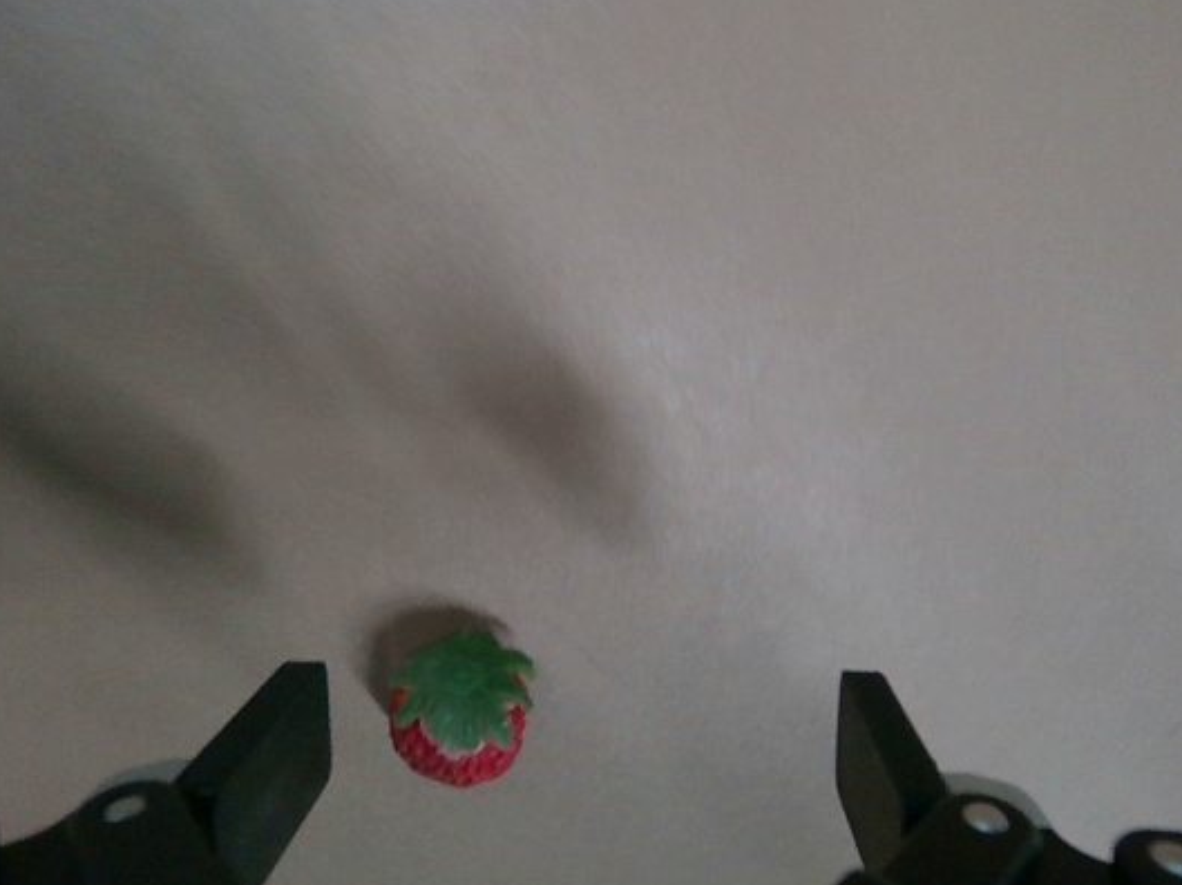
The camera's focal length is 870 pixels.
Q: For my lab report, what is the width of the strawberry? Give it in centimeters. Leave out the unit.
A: 2.9
